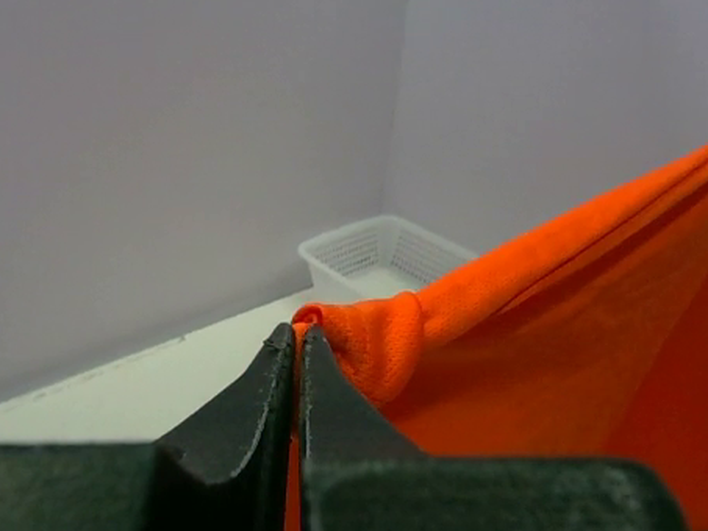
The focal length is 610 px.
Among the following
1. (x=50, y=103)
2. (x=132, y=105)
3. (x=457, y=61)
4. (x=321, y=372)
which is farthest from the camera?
(x=457, y=61)

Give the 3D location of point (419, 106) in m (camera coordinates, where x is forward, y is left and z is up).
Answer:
(1.129, -0.120, 0.293)

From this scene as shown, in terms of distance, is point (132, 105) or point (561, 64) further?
point (561, 64)

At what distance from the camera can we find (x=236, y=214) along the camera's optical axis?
99.6 centimetres

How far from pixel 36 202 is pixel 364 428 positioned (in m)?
0.792

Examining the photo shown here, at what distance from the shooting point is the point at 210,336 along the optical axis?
1.001 m

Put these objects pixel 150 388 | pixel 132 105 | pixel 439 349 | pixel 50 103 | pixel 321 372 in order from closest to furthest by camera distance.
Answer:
pixel 321 372, pixel 439 349, pixel 50 103, pixel 132 105, pixel 150 388

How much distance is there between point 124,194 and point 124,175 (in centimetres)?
2.7

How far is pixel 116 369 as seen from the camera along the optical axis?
35.68 inches

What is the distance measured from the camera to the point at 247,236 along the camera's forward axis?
3.387 ft

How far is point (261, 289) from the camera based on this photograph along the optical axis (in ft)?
3.640

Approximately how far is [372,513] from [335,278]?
0.987m

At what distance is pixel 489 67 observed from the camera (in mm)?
1009

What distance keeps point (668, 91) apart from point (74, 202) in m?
0.812

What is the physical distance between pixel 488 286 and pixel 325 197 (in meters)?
0.973

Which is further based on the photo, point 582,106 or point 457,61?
point 457,61

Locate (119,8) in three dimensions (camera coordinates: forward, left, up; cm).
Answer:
(73.3, 28.9, 31.7)

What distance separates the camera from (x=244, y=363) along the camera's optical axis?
0.955 m

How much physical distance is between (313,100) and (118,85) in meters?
0.343

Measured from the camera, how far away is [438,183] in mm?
1149

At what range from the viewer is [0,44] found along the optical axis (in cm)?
65.8

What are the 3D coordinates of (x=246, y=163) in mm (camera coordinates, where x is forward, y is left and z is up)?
(968, 173, 164)

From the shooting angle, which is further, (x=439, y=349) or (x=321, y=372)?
(x=439, y=349)
